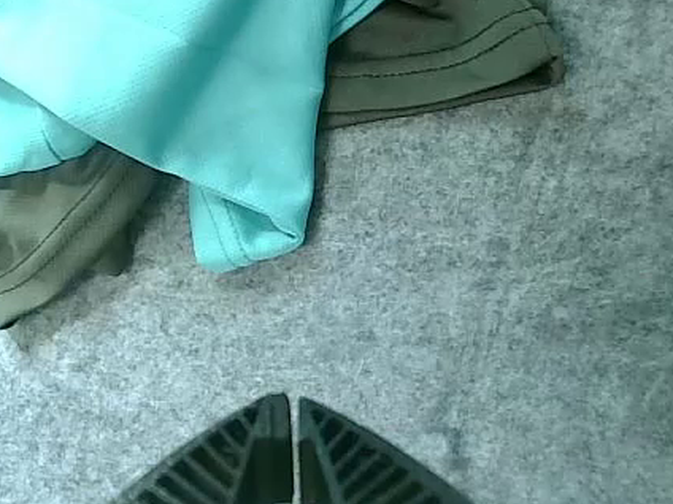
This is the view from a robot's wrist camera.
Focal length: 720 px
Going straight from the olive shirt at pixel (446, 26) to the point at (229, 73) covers 72mm.
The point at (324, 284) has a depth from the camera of 250mm.
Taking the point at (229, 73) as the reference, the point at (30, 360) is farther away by 43mm.
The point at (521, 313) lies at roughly 232mm from the camera.
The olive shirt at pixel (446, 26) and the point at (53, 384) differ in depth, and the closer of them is the olive shirt at pixel (446, 26).
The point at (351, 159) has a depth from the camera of 252mm.
